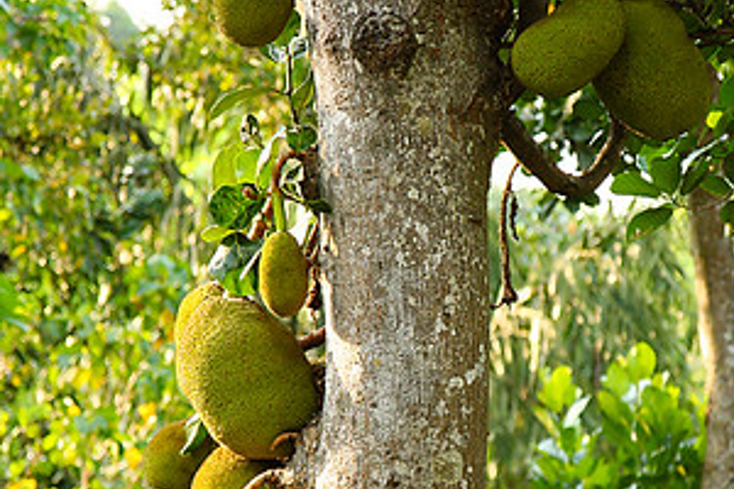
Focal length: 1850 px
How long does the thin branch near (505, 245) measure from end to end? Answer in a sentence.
Measured end to end, the thin branch near (505, 245) is approximately 0.26 m.
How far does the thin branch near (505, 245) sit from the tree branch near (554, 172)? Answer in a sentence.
The straight-line distance between the tree branch near (554, 172) and the thin branch near (505, 245) is 0.21 m.
